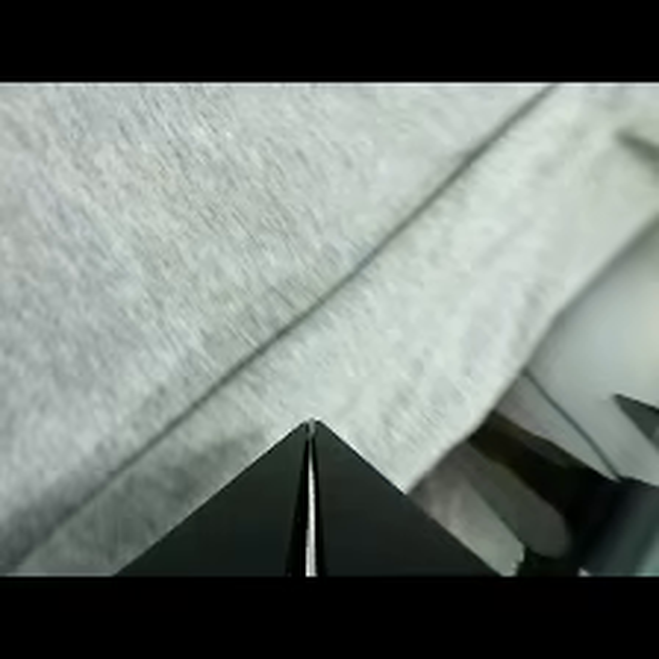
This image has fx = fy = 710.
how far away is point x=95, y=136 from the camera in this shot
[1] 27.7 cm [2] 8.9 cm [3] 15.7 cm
[3]
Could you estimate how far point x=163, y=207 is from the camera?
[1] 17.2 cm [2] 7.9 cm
[1]
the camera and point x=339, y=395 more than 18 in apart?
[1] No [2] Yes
[1]
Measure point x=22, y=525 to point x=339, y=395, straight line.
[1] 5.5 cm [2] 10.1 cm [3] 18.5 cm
[2]
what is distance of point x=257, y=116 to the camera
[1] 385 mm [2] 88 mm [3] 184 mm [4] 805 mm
[3]
